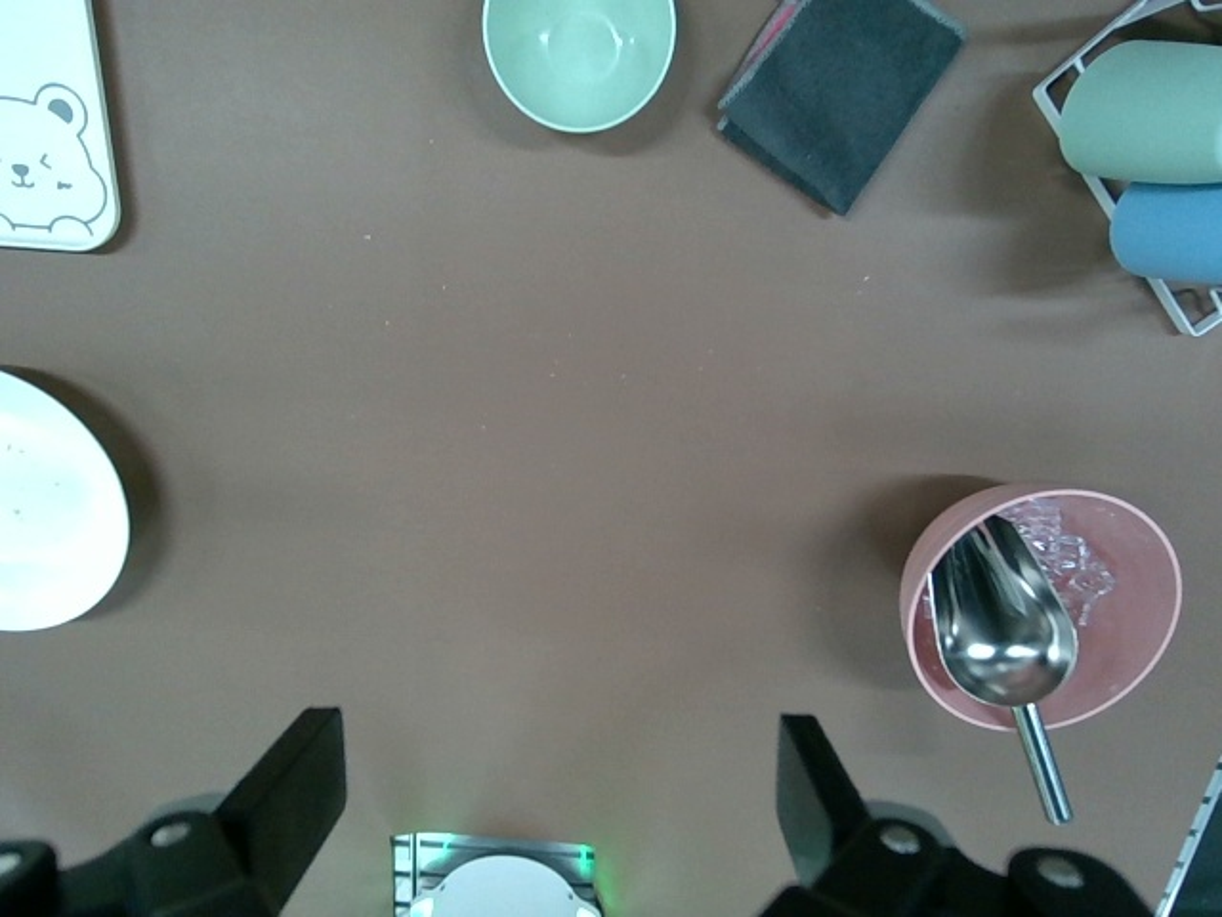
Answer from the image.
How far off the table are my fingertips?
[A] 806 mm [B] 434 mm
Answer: B
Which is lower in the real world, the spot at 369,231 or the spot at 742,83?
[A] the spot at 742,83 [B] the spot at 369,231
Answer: B
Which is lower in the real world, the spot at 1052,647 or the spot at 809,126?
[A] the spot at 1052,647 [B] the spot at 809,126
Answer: B
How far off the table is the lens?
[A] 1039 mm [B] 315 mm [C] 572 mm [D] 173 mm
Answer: C
